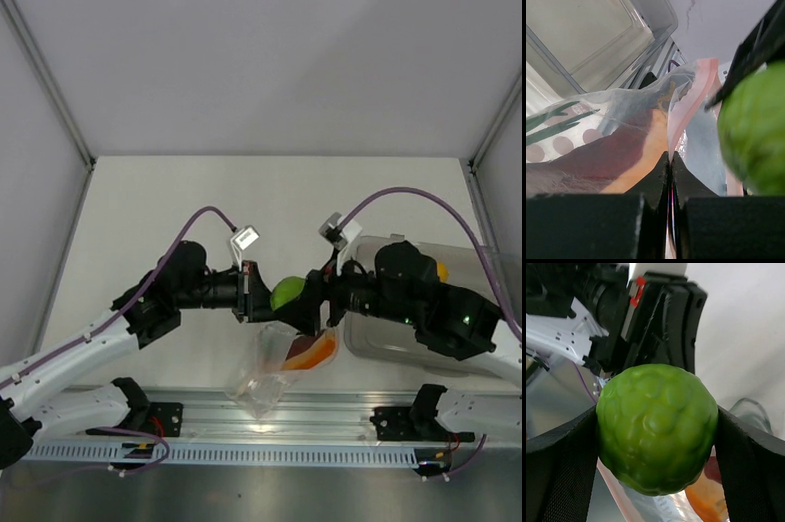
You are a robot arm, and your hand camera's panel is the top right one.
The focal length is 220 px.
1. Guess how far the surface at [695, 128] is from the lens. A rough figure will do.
about 723 millimetres
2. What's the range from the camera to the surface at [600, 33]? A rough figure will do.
about 496 millimetres
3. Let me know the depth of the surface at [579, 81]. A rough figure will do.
about 426 millimetres
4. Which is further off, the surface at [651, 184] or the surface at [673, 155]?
the surface at [673, 155]
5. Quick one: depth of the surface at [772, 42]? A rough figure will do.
about 107 millimetres
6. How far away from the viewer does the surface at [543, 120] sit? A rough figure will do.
about 325 millimetres
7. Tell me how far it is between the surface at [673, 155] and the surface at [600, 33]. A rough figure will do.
about 447 millimetres
